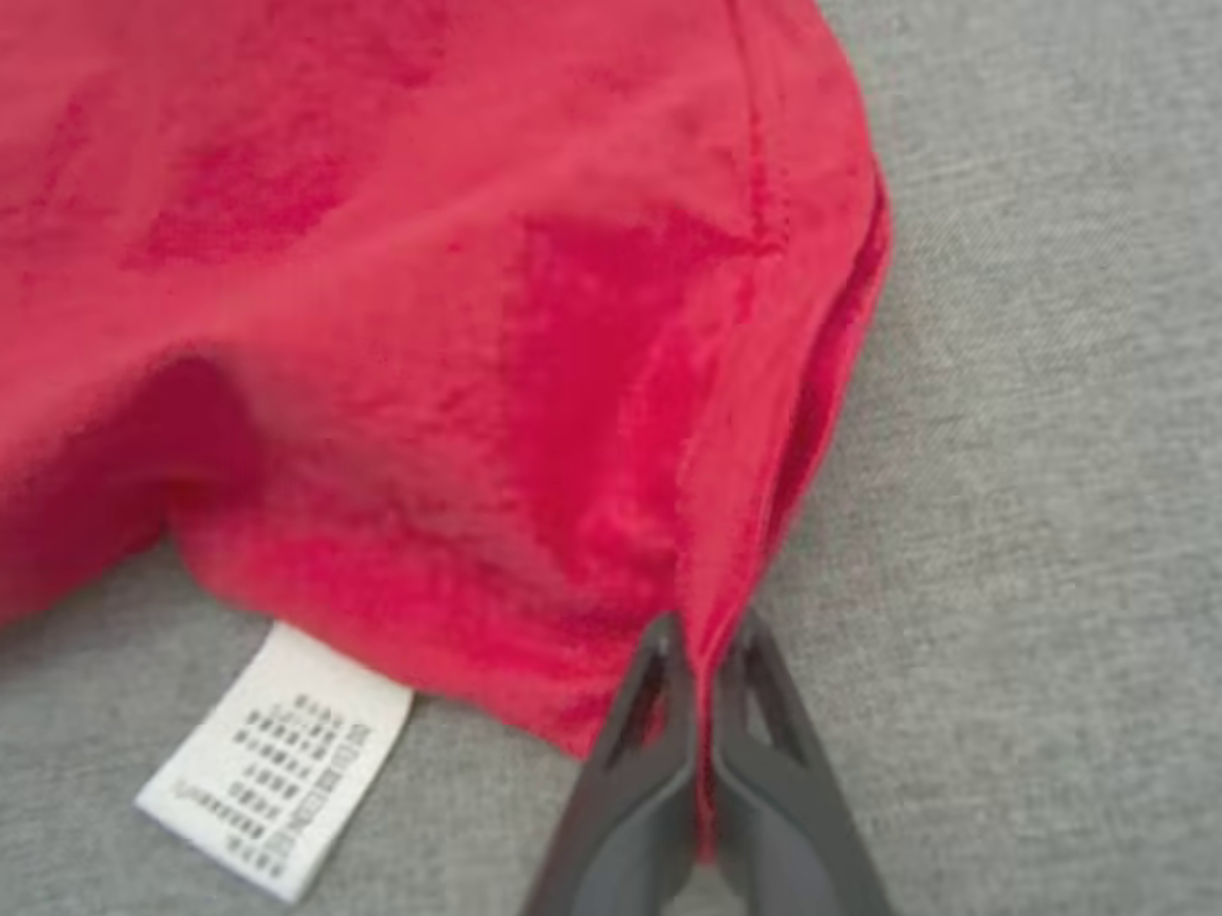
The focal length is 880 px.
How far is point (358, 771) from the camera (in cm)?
10.9
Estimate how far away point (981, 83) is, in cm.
14.2
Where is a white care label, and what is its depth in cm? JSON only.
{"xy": [276, 759], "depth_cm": 11.2}
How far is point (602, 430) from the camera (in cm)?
11.7
